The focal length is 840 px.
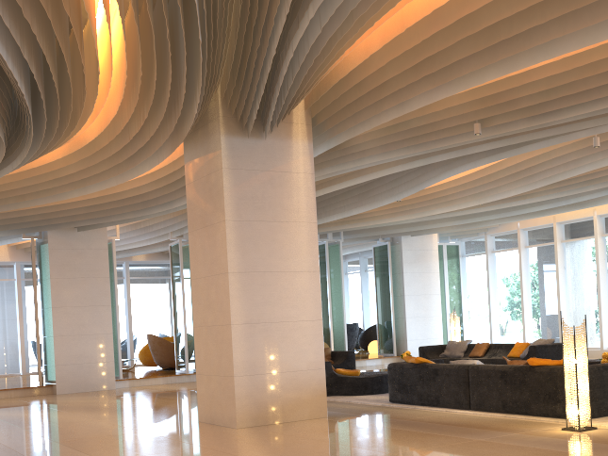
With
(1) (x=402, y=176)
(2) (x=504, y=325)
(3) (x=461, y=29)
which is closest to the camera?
(3) (x=461, y=29)

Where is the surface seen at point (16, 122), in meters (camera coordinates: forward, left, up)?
(11.06, 3.53, 1.28)

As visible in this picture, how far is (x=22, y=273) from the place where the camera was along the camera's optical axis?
25.8m

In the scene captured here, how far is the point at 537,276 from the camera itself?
22.0 meters

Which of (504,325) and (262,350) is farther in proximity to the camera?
(504,325)

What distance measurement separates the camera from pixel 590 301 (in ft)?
66.5

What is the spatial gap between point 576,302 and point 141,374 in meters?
11.1

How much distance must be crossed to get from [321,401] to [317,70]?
410 centimetres

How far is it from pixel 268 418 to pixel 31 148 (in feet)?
15.5

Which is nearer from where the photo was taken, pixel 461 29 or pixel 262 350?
pixel 461 29

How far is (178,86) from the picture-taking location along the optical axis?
31.3 ft

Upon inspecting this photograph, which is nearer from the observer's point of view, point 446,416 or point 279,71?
point 279,71

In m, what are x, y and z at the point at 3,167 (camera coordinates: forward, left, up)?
(12.28, 4.12, 0.80)

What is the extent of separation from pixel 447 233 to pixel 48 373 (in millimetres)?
11600

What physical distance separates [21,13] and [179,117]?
3.27m

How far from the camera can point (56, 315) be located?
61.0 feet

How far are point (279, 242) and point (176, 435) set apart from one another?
104 inches

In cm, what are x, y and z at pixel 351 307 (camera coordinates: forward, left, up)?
(3053, -172, -291)

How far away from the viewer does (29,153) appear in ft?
38.3

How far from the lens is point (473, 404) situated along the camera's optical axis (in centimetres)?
1003

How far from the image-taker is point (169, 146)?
37.2ft

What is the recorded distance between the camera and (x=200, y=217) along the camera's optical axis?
10953 millimetres

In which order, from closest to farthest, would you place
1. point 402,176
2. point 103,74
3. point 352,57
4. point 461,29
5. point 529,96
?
point 461,29
point 352,57
point 529,96
point 103,74
point 402,176
